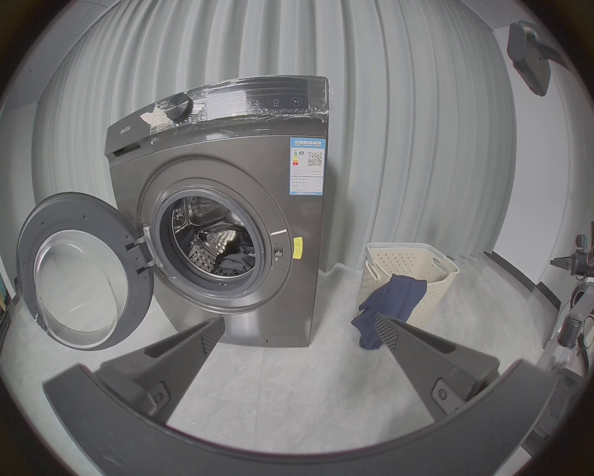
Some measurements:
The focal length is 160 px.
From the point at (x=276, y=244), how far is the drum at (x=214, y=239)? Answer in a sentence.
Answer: The vector from the point at (x=276, y=244) to the drum at (x=214, y=239) has a length of 490 mm.
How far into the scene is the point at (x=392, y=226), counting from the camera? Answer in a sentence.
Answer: The point at (x=392, y=226) is at a depth of 931 mm.
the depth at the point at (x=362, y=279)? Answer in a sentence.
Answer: In this image, the depth of the point at (x=362, y=279) is roughly 699 mm.
